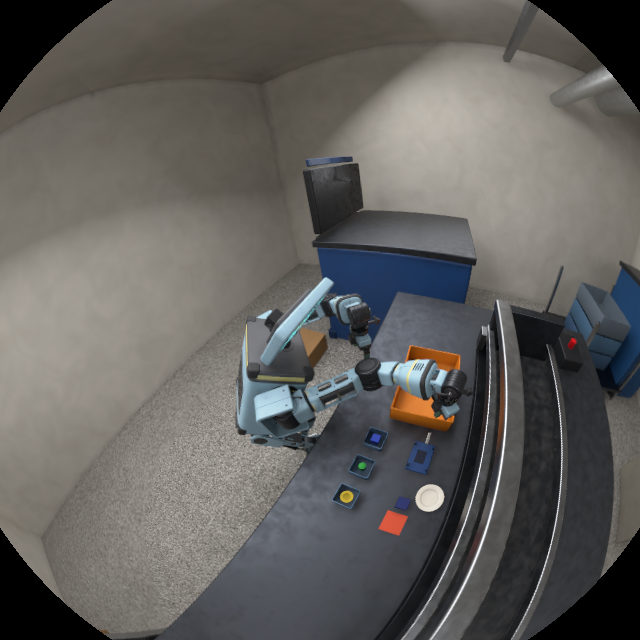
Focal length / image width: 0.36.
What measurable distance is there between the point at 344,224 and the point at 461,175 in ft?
5.932

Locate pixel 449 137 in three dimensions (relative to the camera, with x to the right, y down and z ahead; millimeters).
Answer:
(1643, -2315, 1932)

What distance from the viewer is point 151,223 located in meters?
1.956

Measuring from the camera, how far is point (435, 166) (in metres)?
2.294

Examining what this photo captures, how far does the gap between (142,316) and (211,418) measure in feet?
4.660

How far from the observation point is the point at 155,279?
7.171 ft

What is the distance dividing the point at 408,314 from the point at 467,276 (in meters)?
0.607

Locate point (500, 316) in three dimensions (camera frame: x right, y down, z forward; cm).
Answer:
(78.0, -1.5, 78.1)

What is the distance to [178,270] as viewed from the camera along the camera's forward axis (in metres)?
2.435

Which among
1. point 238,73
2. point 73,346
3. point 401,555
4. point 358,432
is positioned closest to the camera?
point 401,555

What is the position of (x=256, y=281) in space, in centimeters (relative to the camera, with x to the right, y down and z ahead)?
(-105.4, -63.9, 368.3)

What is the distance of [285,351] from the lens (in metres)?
0.878

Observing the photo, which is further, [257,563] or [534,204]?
[534,204]

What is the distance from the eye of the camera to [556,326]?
2.269 feet

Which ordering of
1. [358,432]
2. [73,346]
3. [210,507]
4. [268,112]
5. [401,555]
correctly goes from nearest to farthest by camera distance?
[401,555]
[358,432]
[210,507]
[73,346]
[268,112]

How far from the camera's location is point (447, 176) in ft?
7.532

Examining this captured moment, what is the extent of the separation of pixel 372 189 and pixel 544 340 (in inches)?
118.73

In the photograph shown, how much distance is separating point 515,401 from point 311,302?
0.721 metres

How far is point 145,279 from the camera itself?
6.794ft

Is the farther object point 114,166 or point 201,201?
point 201,201

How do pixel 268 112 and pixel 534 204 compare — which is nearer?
pixel 534 204

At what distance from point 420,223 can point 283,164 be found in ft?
8.869

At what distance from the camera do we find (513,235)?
7.292 ft
